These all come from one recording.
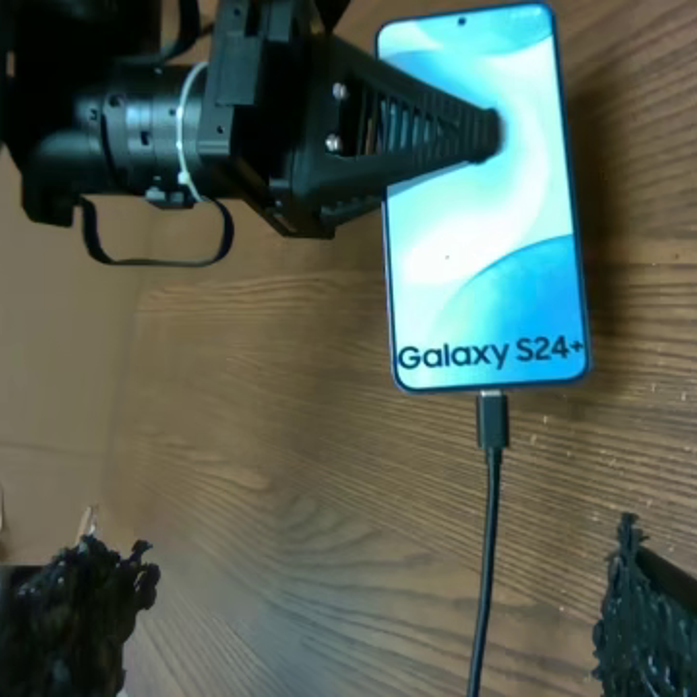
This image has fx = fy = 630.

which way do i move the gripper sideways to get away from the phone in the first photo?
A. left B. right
A
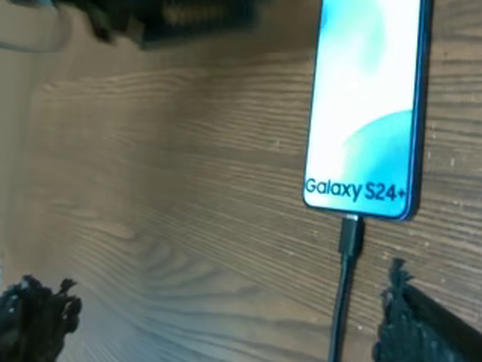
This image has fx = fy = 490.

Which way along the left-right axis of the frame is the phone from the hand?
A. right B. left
A
